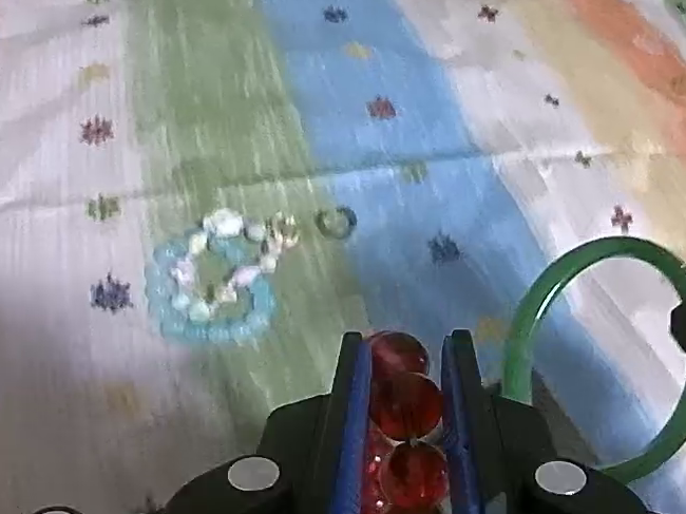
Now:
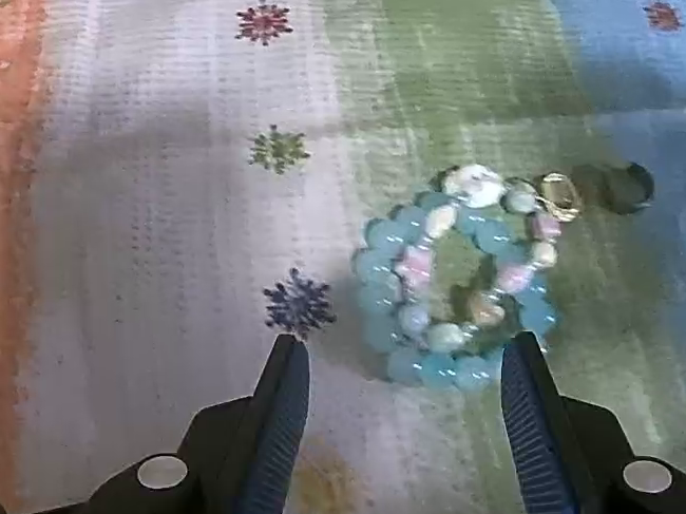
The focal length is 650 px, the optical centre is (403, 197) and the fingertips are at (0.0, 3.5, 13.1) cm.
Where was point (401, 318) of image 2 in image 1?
[173, 302]
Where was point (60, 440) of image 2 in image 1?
out of view
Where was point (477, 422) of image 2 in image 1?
[223, 364]
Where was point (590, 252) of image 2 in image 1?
[306, 263]
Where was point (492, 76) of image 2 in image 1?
[245, 157]
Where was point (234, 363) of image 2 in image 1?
[72, 329]
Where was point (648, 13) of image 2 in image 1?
[370, 107]
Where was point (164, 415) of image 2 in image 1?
[28, 359]
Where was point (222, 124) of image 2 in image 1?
[68, 193]
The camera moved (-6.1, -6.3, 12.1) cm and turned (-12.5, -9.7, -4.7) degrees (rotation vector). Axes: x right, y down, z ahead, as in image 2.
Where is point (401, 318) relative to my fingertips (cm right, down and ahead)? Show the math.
In image 1: (173, 302)
Lens distortion: small
Without the rotation = (173, 302) rotated by (12.5, 9.7, 4.7) degrees = (291, 144)
Parallax in y = 144 - 318 = -174 px
Pixels from centre = 144 - 197 = -53 px
Depth = (focal length * move down - pixels from centre * move ahead) / parallax = (650 * (-6.3) - (-53) * 12.1) / (-174) = (-4095 - (-641.3)) / (-174) = -3453.7 / (-174) = 19.8 cm
Right of the camera = (x - centre x) * depth / focal length = (401 - 403) * 19.8 / 650 = -0.1 cm
Down from the camera = (y - centre y) * depth / focal length = (318 - 197) * 19.8 / 650 = 3.7 cm
Offset = (right, down, depth) - fingertips = (-0.1, 3.7, 19.8) - (0.0, 3.5, 13.1) = (-0.1, 0.2, 6.7) cm
Between the fingers? no
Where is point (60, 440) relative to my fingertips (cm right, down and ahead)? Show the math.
In image 1: out of view, so can't triangulate
Estimated depth: about 16.3 cm
Right of the camera: about -10.1 cm
Down from the camera: about 7.2 cm
Offset = (right, down, depth) - fingertips = (-10.1, 7.2, 16.3) - (0.0, 3.5, 13.1) = (-10.1, 3.7, 3.2) cm
Between the fingers? no
